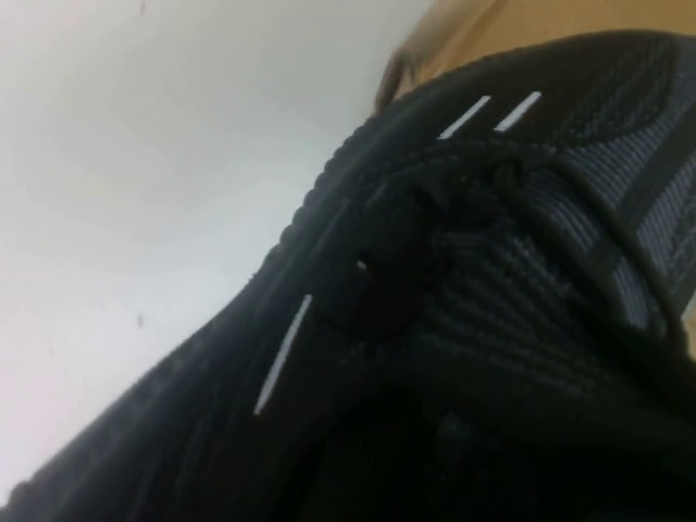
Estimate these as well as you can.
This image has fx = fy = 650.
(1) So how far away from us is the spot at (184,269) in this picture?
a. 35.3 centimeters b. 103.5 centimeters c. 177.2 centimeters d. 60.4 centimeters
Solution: a
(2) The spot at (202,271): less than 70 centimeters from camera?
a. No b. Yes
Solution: b
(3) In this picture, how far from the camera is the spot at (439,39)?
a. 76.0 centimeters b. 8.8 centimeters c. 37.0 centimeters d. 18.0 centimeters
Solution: c
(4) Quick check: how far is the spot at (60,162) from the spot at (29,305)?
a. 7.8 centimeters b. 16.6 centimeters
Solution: a
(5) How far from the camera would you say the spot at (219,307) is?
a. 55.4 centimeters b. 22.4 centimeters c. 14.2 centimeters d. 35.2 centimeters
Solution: d
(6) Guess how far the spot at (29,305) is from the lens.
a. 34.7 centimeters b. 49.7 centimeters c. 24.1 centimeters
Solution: a
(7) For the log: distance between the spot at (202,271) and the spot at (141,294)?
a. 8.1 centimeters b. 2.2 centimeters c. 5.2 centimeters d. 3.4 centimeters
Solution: d
